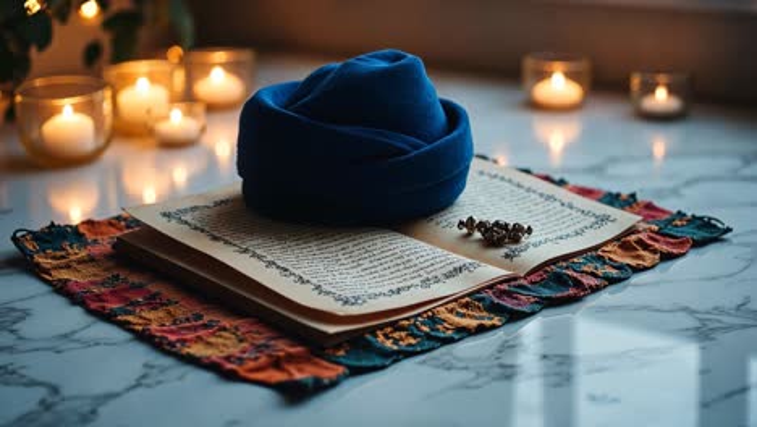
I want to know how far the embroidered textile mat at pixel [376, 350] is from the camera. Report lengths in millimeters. It's roughly 1282 mm from the lens.
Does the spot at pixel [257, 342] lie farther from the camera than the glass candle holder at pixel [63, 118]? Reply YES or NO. NO
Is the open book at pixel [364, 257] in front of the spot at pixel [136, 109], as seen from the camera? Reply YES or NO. YES
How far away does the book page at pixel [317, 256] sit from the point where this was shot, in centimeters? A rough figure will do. It's 140 cm away.
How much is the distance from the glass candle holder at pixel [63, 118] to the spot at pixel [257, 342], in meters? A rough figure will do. Best guess: 0.49 m.
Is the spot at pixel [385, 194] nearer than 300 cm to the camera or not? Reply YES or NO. YES
